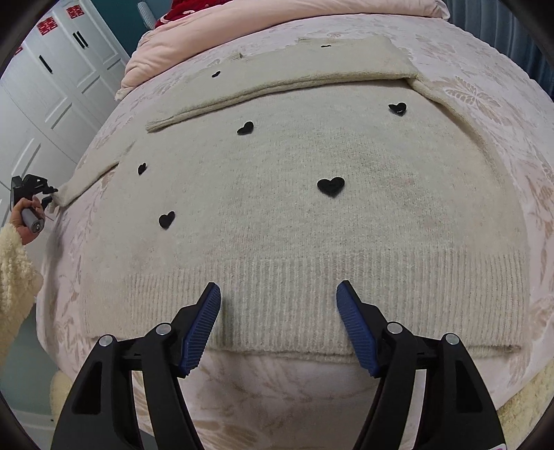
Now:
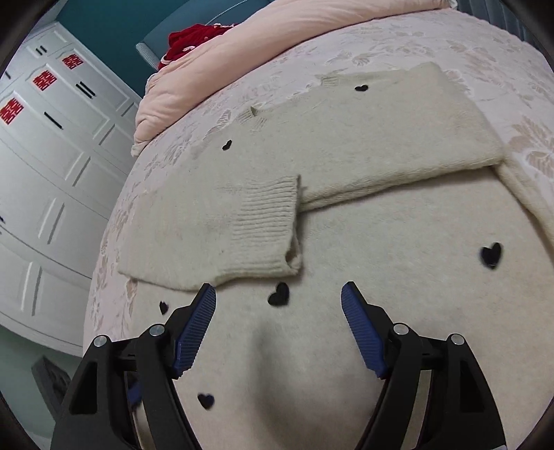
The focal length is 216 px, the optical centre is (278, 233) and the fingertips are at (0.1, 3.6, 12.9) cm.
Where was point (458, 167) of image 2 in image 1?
[377, 74]
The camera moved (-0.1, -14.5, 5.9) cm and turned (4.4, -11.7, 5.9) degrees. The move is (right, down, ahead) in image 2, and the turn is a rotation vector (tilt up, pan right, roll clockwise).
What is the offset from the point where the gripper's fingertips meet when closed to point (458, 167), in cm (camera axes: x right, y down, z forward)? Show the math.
Same point in image 1: (377, 74)
Lens distortion: too large to triangulate
Depth ≈ 11.9 cm
Right of the camera ≈ 14.2 cm
Down from the camera ≈ -5.2 cm
From the fingertips = (right, down, depth) − fingertips = (14.2, -5.2, 11.9) − (0.1, 3.6, 12.9) = (14.1, -8.8, -1.0) cm
Would closing now pinch that exact spot? no
